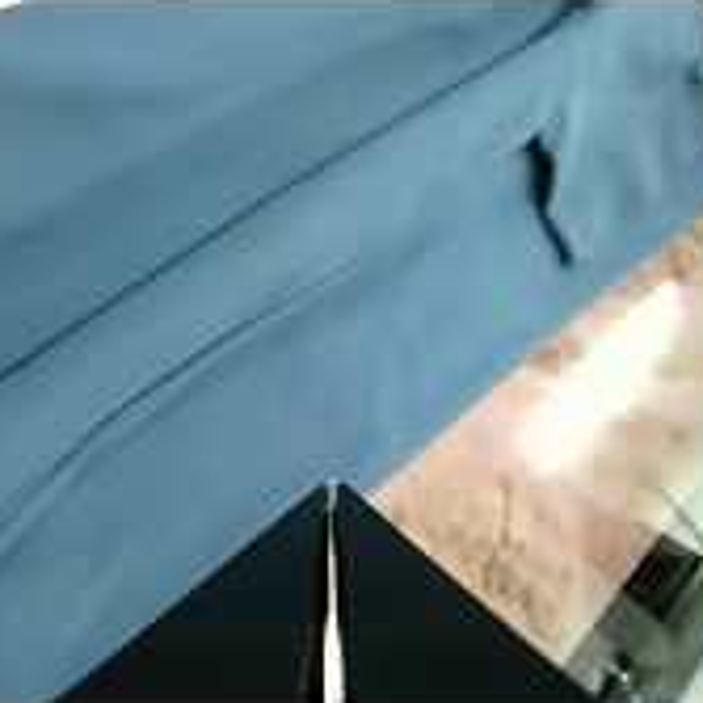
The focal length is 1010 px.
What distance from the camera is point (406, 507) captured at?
41.4 cm

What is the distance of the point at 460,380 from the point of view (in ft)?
1.311

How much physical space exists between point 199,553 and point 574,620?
254 millimetres

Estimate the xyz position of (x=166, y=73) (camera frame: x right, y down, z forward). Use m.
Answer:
(-0.054, -0.081, 0.293)

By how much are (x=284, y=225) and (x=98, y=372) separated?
7.8 cm

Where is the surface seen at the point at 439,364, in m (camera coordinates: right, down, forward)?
(0.034, 0.005, 0.389)

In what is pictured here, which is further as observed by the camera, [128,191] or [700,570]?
[700,570]

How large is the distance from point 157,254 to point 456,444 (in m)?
0.185

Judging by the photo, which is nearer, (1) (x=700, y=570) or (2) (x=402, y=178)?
(2) (x=402, y=178)

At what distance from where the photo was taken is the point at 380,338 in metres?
0.365

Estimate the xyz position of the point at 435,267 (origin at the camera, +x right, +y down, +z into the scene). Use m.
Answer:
(0.032, -0.032, 0.383)

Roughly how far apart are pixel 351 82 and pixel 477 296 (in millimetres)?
103

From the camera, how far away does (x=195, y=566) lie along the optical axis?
318 mm

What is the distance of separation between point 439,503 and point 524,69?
180 mm

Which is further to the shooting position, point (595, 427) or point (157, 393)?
point (595, 427)

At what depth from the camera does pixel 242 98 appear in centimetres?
31.3

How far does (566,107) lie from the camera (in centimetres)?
42.7

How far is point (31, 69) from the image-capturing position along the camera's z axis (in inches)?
10.43

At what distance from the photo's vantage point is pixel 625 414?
522mm

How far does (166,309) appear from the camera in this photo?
0.294m

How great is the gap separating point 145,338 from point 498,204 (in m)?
0.174
